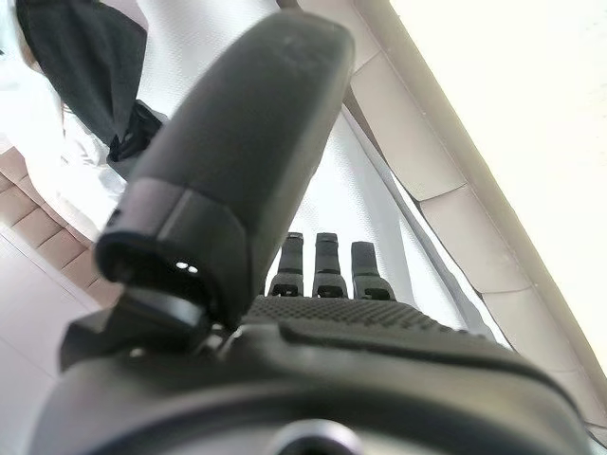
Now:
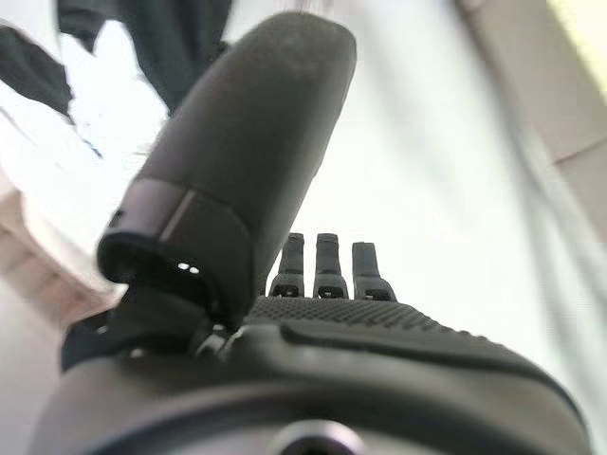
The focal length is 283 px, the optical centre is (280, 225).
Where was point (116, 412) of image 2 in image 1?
on the gripper
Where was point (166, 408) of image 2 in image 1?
on the gripper
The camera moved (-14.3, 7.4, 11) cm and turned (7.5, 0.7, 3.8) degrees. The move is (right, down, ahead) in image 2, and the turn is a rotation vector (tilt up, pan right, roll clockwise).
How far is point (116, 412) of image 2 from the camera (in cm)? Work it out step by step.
Match in image 1: it moves with the camera, so can't triangulate
Depth: about 4.0 cm
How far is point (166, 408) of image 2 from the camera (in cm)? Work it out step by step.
Match in image 1: it moves with the camera, so can't triangulate
Depth: about 4.0 cm
